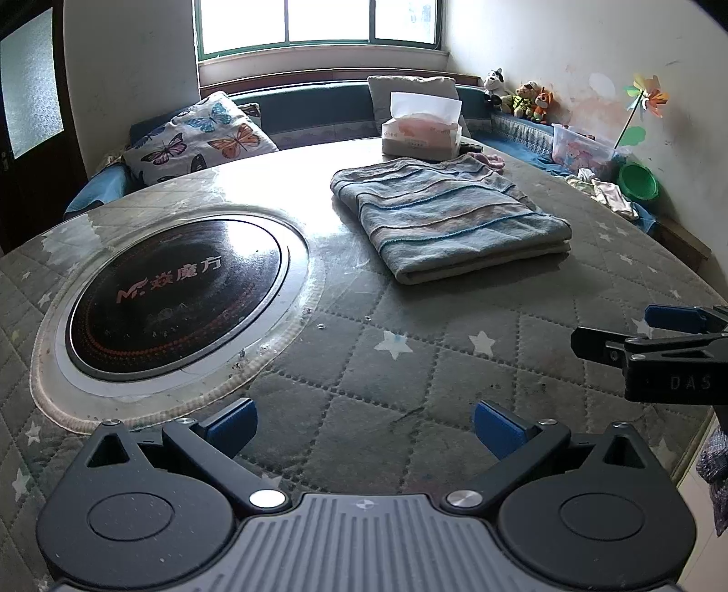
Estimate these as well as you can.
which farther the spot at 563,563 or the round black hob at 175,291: The round black hob at 175,291.
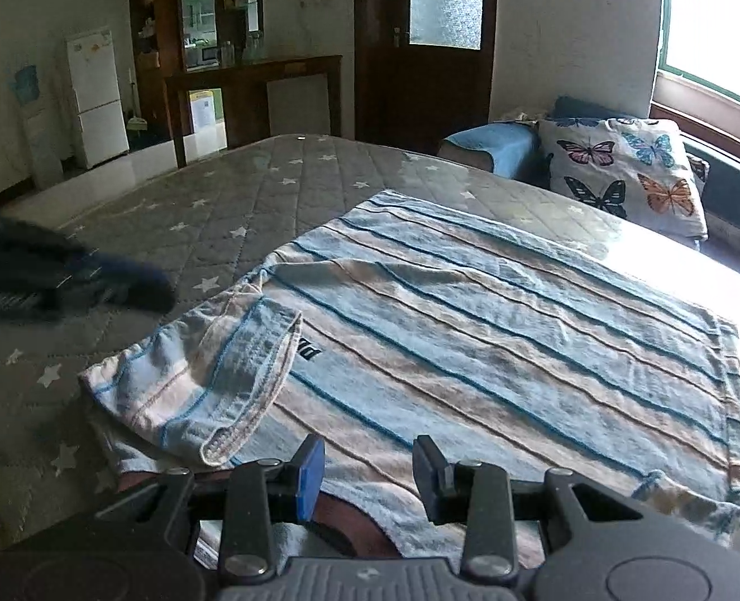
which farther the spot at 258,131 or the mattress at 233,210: The spot at 258,131.
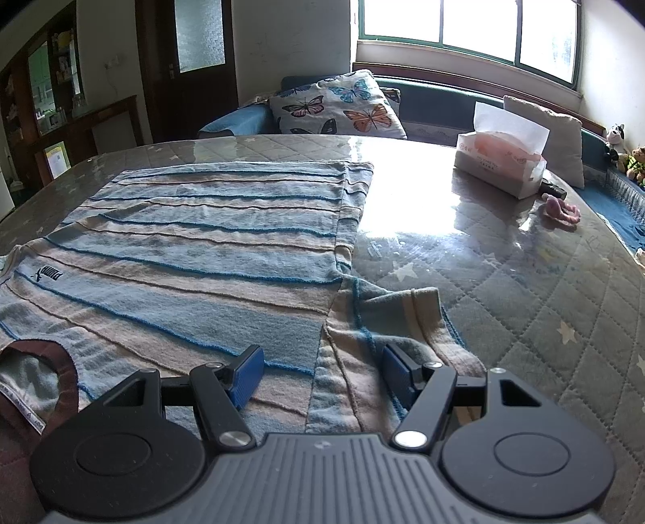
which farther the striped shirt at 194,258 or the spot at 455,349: The striped shirt at 194,258.
